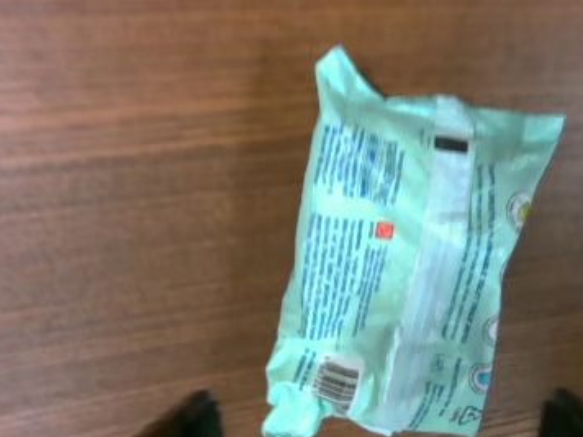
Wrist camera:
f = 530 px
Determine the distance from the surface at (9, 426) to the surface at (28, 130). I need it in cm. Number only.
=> 9.7
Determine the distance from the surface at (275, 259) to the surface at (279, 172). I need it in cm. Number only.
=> 3.0
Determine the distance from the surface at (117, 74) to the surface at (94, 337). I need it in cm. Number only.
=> 8.4
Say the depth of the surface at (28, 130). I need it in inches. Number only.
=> 6.7
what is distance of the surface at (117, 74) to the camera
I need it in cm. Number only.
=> 17.0
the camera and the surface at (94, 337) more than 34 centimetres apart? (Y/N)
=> N
